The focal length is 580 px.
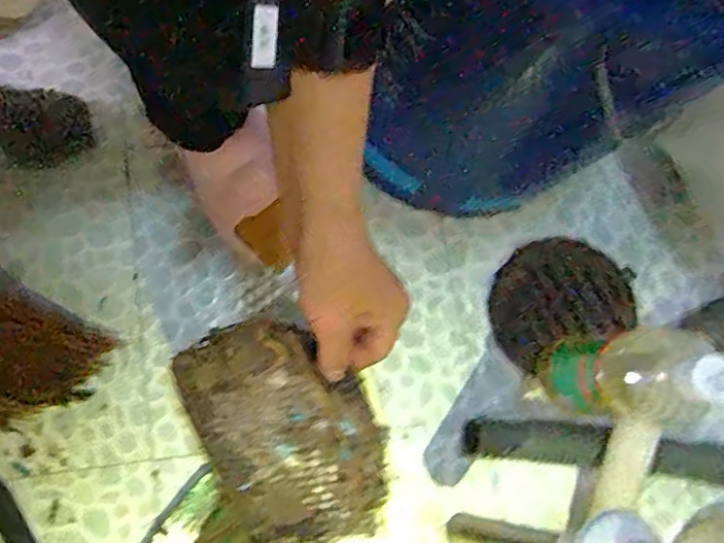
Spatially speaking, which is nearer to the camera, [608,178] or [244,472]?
[244,472]

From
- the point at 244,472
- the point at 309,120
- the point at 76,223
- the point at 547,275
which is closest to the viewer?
the point at 309,120

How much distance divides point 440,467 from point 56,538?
0.338 m

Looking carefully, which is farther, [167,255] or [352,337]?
[167,255]

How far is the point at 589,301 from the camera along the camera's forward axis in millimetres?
573

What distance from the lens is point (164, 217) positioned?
538mm

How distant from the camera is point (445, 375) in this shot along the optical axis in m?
0.558

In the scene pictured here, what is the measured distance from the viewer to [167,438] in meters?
0.496

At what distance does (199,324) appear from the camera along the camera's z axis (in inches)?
20.56

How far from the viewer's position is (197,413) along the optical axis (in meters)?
0.401

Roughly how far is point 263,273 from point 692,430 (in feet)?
1.305

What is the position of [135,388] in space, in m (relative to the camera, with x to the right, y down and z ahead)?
(-0.205, 0.107, 0.499)

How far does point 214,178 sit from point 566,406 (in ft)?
1.209

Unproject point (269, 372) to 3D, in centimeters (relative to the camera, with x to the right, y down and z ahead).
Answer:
(-6.3, 6.8, 38.8)

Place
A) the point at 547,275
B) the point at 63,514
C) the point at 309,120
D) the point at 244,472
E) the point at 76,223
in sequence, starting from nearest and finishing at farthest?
the point at 309,120 → the point at 244,472 → the point at 63,514 → the point at 76,223 → the point at 547,275

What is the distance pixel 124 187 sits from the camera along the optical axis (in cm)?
53.8

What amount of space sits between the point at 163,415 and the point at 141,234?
0.566ft

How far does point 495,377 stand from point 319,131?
0.341 metres

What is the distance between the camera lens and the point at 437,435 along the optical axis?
54.9 centimetres

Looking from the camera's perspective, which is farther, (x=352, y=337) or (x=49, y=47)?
(x=49, y=47)

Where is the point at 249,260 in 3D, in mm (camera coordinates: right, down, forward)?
(-106, -11, 536)

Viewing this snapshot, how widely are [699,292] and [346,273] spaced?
40.9cm

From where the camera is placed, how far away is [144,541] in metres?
0.474
